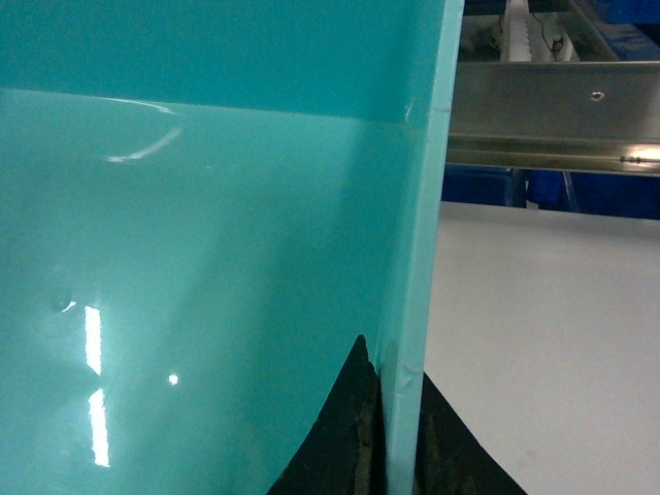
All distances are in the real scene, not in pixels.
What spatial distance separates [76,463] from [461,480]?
0.540 ft

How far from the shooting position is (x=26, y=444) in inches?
6.49

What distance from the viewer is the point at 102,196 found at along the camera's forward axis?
0.193m

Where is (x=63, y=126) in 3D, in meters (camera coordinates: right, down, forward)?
(-0.136, -0.065, 0.203)

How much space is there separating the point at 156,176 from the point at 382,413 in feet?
0.538

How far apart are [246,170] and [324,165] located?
0.118ft

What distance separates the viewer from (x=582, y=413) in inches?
13.13

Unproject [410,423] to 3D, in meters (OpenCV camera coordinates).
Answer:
(0.013, 0.029, 0.070)

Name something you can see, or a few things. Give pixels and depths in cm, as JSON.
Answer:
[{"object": "steel beam", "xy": [557, 113], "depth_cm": 36.5}]

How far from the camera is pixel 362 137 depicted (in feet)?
0.624

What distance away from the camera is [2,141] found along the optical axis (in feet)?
0.668

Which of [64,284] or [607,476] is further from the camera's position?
[607,476]

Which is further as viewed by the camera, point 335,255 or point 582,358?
point 582,358

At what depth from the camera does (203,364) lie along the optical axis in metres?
0.169

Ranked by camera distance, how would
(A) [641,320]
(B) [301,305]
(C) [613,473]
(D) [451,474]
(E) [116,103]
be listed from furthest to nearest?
(A) [641,320], (C) [613,473], (E) [116,103], (B) [301,305], (D) [451,474]

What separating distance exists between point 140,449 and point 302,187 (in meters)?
0.127

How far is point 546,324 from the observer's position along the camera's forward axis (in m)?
0.383

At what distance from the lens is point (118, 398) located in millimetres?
168
